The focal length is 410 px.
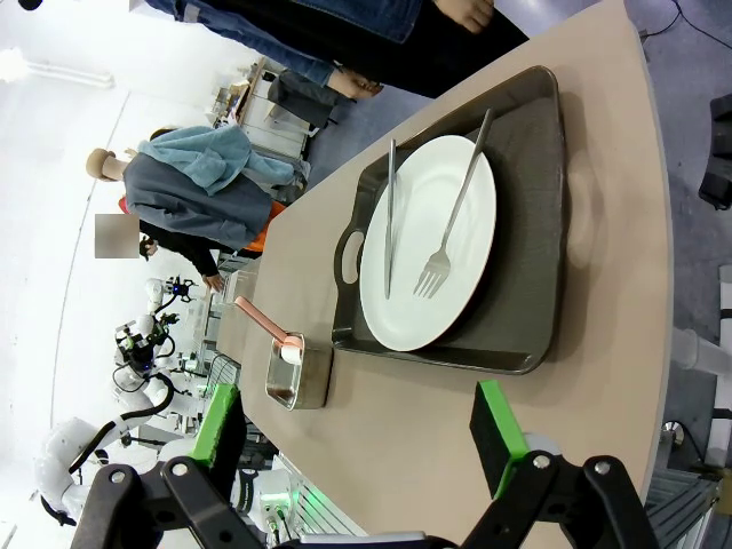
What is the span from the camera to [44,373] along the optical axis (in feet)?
10.56

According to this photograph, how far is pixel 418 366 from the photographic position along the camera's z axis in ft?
1.52

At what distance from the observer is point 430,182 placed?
494 mm

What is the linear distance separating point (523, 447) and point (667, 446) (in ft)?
3.62

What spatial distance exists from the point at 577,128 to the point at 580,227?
3.79 inches

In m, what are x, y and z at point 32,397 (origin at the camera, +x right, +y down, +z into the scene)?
(-3.375, 1.166, 3.102)

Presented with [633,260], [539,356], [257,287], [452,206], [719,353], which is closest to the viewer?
[633,260]

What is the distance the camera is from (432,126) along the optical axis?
495 mm

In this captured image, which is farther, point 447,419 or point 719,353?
point 719,353

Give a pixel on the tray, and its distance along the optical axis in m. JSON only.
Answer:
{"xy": [530, 229], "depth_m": 0.352}

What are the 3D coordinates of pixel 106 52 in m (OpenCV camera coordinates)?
(-3.008, -2.657, 3.606)

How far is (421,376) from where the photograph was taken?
0.45 meters

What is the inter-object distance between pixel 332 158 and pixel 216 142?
6.139 feet

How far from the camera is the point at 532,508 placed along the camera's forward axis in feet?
0.25

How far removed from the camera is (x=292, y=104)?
326.2 cm

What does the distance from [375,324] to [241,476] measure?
0.76 meters

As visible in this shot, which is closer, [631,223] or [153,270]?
[631,223]

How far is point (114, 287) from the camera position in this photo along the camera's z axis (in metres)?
3.77
